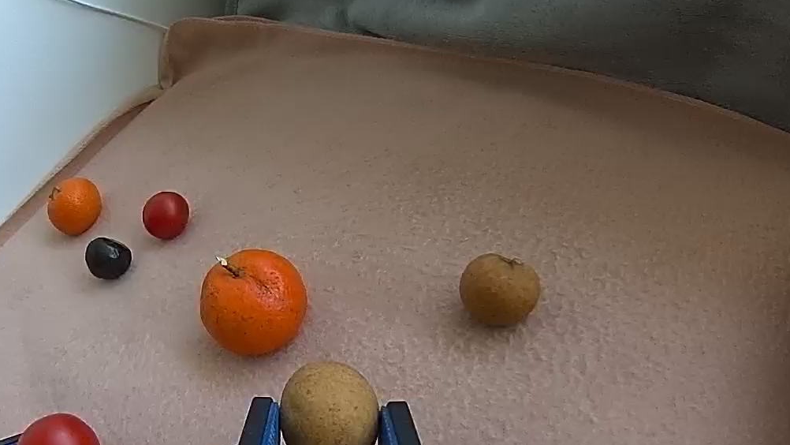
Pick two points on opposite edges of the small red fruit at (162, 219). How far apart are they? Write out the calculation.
True span ≈ 2.6 cm
Endpoints: (154, 237), (176, 192)
Span in pixels = sqrt((176 - 154)^2 + (237 - 192)^2) = 50 px
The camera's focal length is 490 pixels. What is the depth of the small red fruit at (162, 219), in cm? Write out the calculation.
Depth = focal length * true span / span in pixels = 490 * 2.6 / 50 = 25.5 cm
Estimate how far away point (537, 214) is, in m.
0.186
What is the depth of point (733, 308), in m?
0.133
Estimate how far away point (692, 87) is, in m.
0.173
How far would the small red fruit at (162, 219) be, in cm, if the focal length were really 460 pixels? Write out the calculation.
Depth = focal length * true span / span in pixels = 460 * 2.6 / 50 = 23.9 cm
